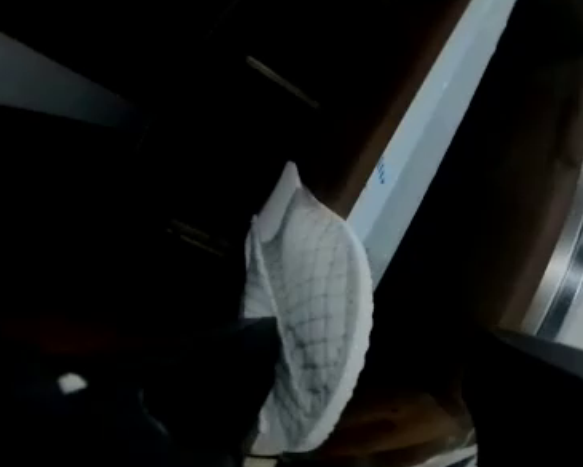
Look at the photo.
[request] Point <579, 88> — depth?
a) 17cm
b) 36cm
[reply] a
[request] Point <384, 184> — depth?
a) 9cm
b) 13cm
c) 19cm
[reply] b
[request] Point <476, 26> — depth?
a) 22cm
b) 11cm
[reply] b
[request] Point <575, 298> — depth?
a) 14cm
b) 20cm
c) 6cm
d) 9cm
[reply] b
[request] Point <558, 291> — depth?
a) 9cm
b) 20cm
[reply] b
